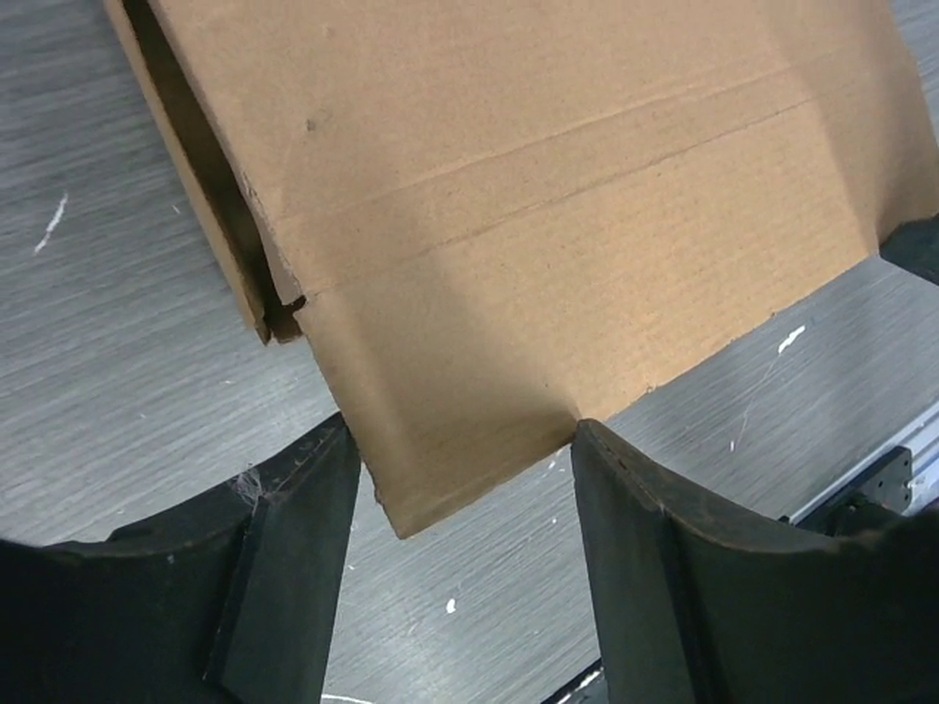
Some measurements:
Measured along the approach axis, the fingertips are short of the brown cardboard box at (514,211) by 4.0 cm.
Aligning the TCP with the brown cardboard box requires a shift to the right.
